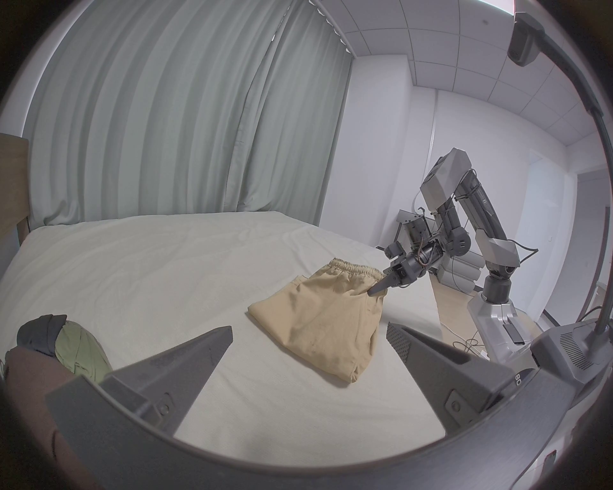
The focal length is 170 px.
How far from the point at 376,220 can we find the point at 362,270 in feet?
6.11

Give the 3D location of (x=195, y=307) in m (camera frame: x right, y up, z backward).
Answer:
(-0.240, -0.135, -0.307)

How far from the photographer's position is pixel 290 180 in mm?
1655

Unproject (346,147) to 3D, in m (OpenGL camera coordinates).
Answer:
(0.527, 1.282, -1.936)

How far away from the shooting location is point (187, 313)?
0.28m

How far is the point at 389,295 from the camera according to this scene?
1.774 feet

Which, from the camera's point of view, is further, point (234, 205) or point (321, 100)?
point (321, 100)

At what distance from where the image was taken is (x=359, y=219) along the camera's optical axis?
2.05m

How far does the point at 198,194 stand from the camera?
1.04 metres

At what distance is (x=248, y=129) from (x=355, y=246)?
3.843 feet

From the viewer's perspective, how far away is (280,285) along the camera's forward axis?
0.47m

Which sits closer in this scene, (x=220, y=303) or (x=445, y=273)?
(x=220, y=303)

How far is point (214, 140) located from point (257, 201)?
0.64 m

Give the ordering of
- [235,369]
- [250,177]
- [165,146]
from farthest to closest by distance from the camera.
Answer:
[250,177] → [165,146] → [235,369]

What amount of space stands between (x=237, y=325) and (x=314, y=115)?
2008mm

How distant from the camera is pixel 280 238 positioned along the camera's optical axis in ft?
2.87

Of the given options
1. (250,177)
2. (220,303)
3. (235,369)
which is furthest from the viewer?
(250,177)

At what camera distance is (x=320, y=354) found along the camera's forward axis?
0.825 ft

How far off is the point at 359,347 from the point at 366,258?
0.65 meters

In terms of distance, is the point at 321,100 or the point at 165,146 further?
the point at 321,100

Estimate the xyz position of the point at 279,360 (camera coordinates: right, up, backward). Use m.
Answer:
(-0.048, -0.204, -0.256)

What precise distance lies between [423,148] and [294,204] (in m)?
2.18

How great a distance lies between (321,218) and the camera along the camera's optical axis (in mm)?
2285
